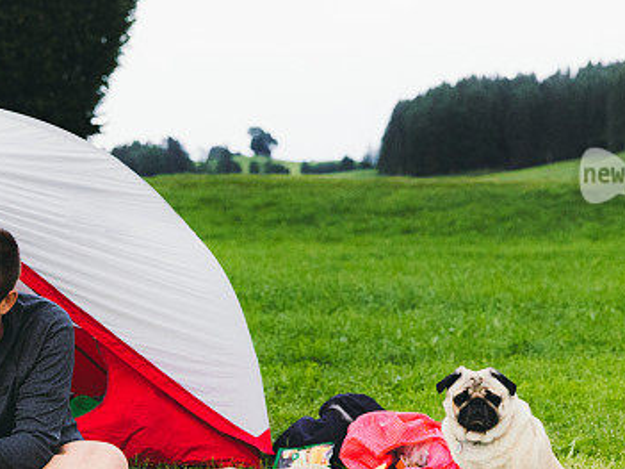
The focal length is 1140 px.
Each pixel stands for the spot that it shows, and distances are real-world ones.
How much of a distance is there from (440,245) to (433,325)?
8230mm

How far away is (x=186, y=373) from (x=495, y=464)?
1.69 metres

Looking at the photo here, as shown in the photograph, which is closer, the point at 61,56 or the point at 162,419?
the point at 162,419

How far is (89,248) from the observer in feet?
17.1

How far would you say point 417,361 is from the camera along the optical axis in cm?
872

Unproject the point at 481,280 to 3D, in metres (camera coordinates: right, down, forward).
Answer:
(1.95, 0.53, 13.26)

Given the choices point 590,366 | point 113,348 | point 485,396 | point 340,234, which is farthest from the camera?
point 340,234

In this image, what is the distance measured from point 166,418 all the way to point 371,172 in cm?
2171

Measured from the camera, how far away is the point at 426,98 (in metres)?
27.8

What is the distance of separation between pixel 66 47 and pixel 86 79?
0.85m

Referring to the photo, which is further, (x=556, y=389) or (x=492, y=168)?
(x=492, y=168)

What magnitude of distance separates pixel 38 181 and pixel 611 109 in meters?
22.9

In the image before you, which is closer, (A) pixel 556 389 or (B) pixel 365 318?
(A) pixel 556 389

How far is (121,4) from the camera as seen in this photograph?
23.0 m

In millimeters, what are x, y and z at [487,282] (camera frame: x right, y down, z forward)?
(1976, 539, 13054)

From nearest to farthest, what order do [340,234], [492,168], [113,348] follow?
[113,348], [340,234], [492,168]

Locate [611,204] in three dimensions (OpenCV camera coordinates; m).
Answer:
(5.68, -0.59, 21.89)

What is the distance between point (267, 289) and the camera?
39.8ft

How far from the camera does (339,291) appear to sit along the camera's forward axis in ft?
39.5

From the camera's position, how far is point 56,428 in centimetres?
395

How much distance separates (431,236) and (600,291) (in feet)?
24.4

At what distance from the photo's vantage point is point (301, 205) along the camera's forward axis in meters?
22.2

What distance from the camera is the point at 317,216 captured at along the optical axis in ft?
70.2
